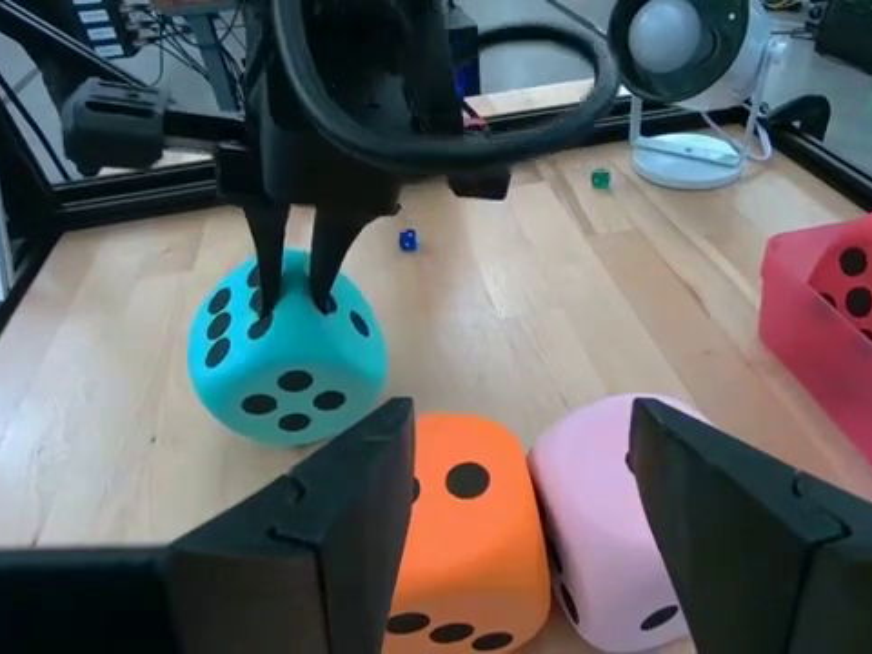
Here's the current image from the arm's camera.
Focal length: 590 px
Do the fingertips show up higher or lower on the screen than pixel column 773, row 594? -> Higher
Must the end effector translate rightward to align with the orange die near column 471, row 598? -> No
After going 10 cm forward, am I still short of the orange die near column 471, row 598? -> No
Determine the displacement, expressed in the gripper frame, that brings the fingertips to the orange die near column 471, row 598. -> Left by 1.2 cm, down by 11.2 cm and forward by 6.8 cm
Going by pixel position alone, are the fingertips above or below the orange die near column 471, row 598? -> Above
